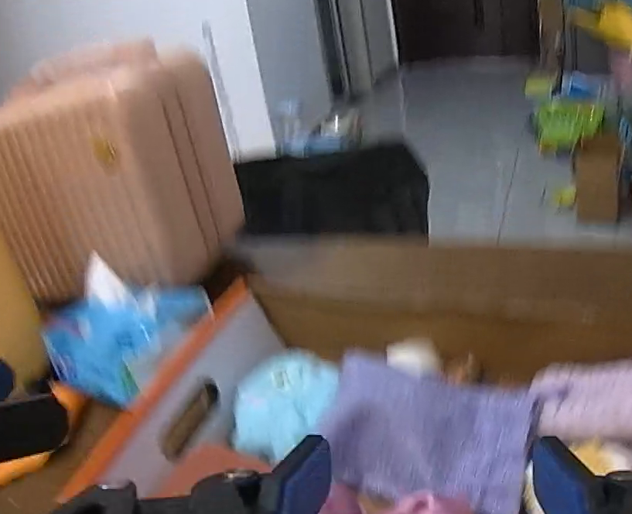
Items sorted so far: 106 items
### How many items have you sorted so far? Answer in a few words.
106 items

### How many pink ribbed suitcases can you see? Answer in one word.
One

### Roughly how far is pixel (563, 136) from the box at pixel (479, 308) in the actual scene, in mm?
2403

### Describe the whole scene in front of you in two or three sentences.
I'm looking into an open box holding soft items, including a purple cloth and a fluffy light-blue item, with my dark gripper tips at the bottom of the view. To the left are a pink ribbed case and a blue tissue pack. Behind the box is a room with a shiny grey floor, a dark door and a colourful clutter of things on the right.

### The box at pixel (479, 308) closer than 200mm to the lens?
no

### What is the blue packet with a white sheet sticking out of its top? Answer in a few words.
A pack of tissues

